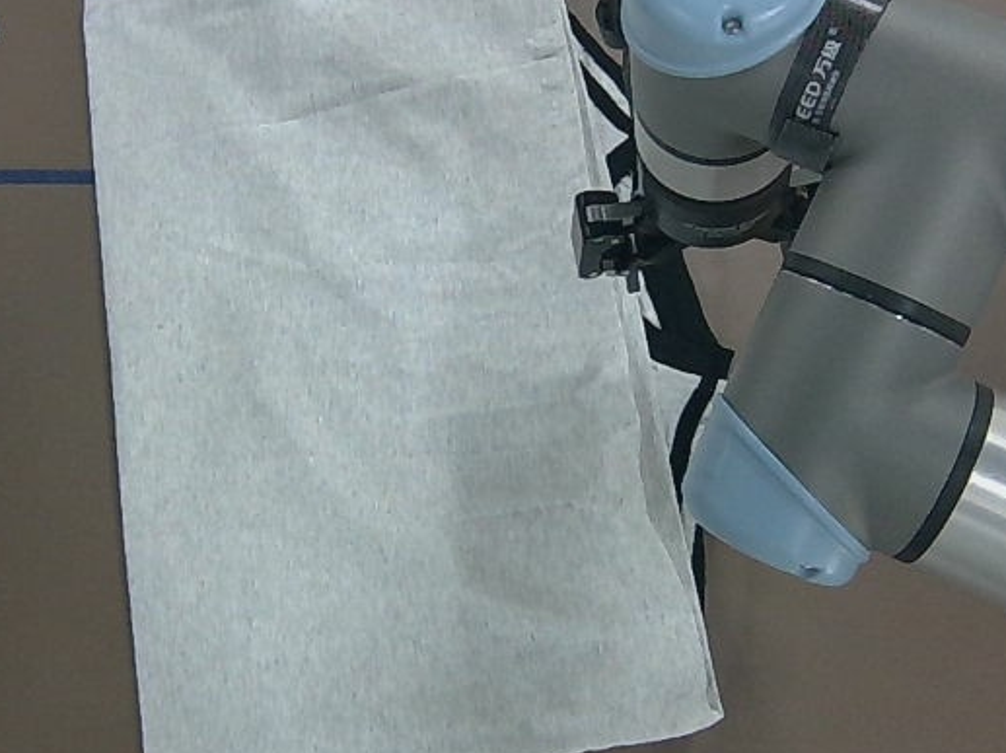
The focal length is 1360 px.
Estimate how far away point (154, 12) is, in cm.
92.7
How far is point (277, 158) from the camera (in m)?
0.889
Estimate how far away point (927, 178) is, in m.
0.490
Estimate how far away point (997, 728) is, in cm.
78.1
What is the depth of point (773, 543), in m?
0.504
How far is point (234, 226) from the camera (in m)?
0.883
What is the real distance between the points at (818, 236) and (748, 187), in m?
0.111
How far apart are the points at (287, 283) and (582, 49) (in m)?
0.259
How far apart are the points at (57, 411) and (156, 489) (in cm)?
8.7
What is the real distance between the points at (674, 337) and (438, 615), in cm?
22.7
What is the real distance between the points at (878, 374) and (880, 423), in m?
0.018
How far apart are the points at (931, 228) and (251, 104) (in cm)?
53.7
